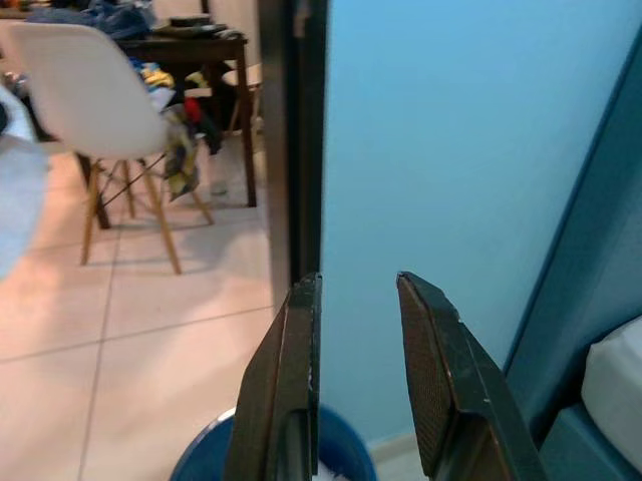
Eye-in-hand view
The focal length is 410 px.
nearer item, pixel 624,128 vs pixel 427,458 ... Pixel 427,458.
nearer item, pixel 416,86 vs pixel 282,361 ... Pixel 282,361.
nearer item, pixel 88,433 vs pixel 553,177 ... Pixel 553,177.
